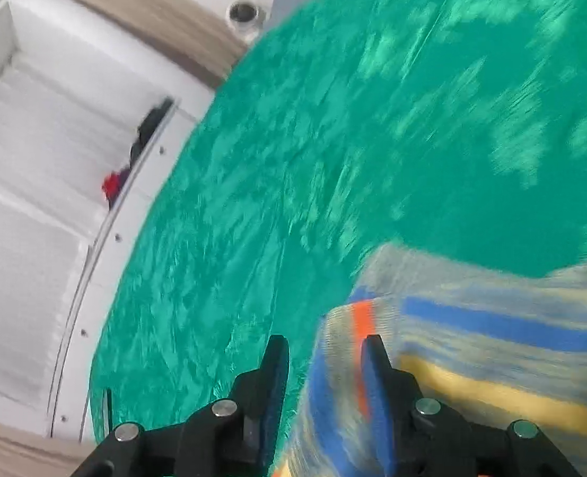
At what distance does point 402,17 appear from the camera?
0.303 m

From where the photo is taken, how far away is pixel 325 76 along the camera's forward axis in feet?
1.180

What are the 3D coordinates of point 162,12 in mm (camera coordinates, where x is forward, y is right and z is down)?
(1589, -862, -1440)

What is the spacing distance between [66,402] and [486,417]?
2.282 meters

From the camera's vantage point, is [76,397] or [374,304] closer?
[374,304]

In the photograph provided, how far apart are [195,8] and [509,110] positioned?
7.398 ft

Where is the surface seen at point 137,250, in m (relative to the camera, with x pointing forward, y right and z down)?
(0.721, -0.377, 0.024)

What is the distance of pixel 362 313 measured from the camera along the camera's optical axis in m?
0.145

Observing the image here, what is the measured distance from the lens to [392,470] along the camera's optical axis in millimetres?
58

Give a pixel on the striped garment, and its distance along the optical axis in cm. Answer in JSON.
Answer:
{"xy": [555, 375], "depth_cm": 7.3}

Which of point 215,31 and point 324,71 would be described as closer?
point 324,71

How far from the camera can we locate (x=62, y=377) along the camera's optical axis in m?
1.507

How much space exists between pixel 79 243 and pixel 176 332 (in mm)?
2224

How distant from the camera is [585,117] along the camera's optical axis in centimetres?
10.7

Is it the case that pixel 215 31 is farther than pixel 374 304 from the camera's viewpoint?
Yes

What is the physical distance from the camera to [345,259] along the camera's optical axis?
0.195m

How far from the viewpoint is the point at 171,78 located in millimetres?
1853

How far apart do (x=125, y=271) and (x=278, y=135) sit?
584mm
